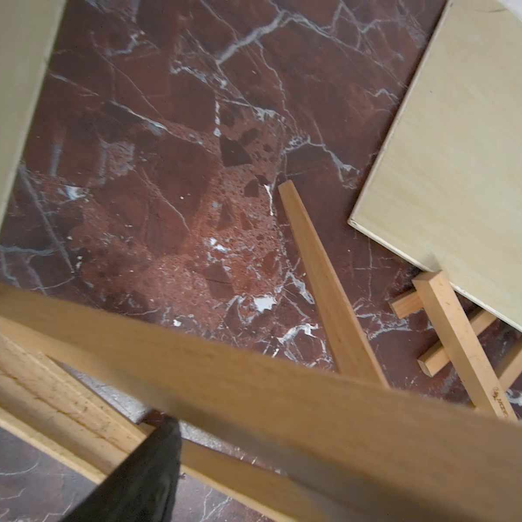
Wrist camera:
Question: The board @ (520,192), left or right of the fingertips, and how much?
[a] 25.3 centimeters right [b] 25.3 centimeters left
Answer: a

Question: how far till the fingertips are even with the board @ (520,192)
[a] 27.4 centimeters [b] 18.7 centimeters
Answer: a

